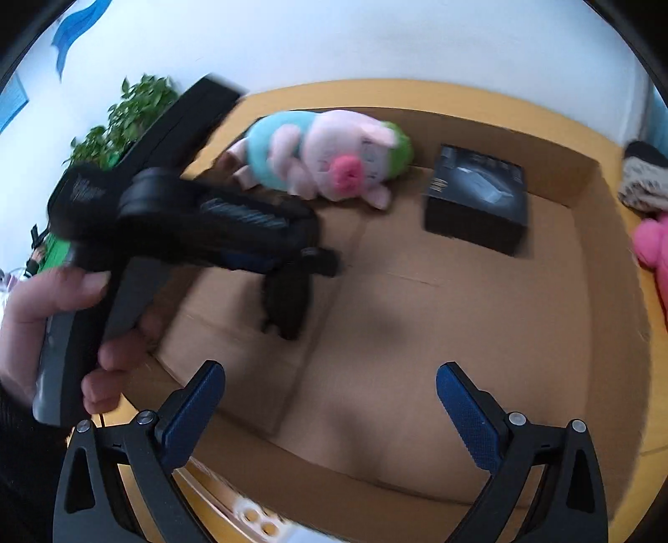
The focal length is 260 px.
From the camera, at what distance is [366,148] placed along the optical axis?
0.202 metres

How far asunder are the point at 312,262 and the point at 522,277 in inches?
7.25

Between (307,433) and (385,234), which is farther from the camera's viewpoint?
(385,234)

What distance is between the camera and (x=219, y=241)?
0.089 meters

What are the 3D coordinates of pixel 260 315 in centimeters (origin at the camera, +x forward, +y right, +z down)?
(21.9, -6.2, 2.4)

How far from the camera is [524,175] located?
181mm

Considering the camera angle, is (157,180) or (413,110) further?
(413,110)

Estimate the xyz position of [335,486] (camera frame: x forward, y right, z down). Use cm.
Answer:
(12.2, 0.3, 12.0)

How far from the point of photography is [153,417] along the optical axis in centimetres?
6.2

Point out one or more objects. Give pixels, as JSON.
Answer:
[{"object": "sunglasses", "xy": [288, 309]}, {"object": "potted plant", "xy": [125, 121]}]

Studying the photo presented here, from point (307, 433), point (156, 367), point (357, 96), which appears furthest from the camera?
point (357, 96)

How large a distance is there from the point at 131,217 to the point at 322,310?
161mm

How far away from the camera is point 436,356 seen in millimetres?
170

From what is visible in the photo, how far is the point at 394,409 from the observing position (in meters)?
0.159

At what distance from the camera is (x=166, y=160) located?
0.083m

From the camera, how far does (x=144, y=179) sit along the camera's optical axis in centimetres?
6.7

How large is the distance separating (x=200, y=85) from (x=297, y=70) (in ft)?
2.533

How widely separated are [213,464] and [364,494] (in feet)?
0.297
